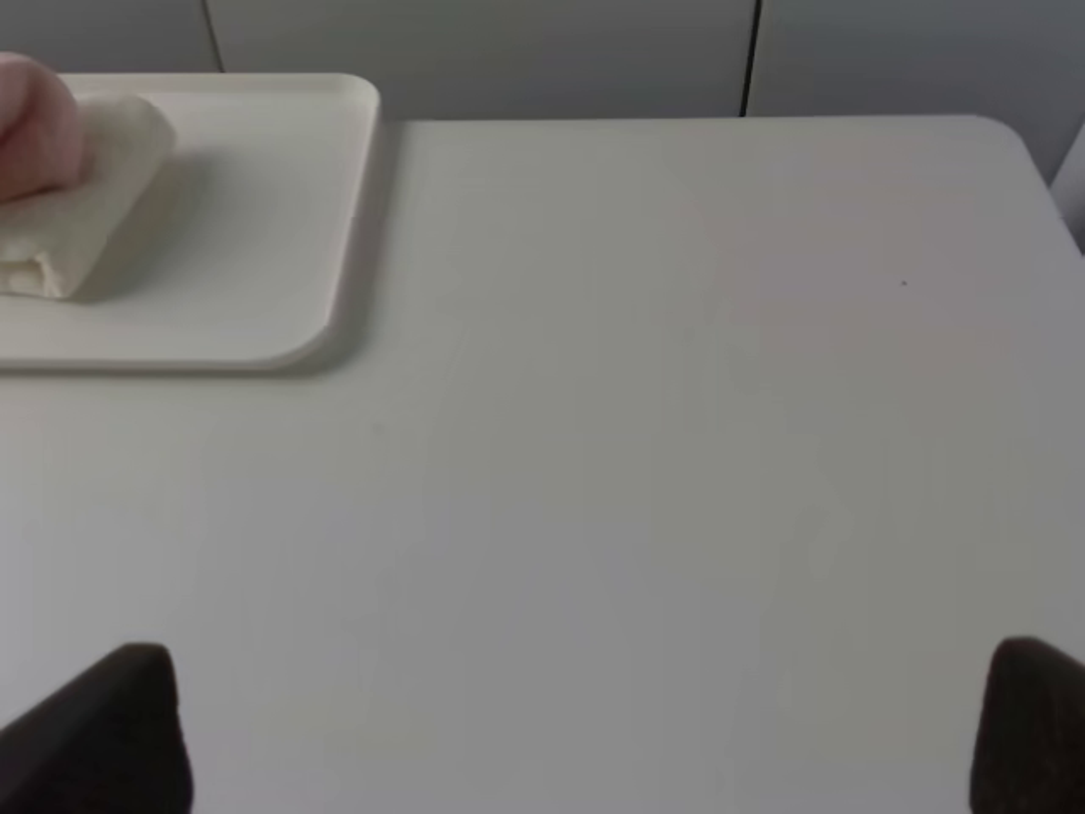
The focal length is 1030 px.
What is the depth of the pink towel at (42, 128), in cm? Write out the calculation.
Actual span ≈ 6.2 cm
Edges: (42, 66), (42, 190)
Apparent span = 190 - 66 = 124 px
Distance = focal length × actual span / apparent span = 1030 × 6.2 / 124 = 51.5 cm
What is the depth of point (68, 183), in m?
0.557
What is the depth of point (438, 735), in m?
0.375
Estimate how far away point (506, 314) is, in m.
0.518
